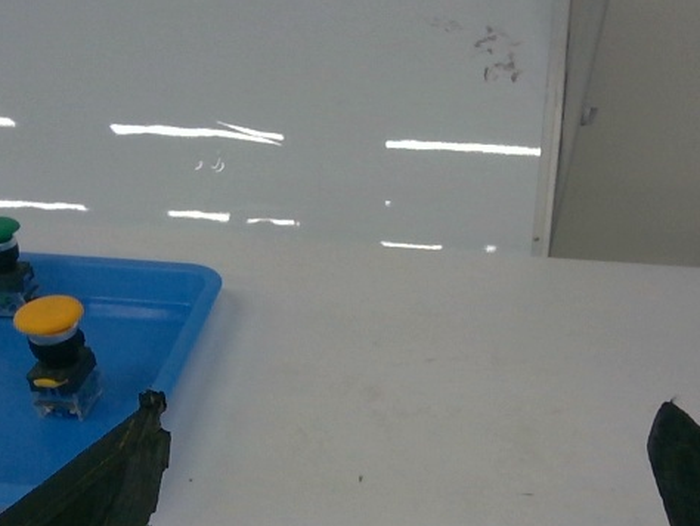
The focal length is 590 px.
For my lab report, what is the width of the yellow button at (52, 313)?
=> In reality, the yellow button at (52, 313) is 3.8cm wide.
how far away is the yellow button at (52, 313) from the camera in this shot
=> The estimated depth of the yellow button at (52, 313) from the camera is 35.3cm.
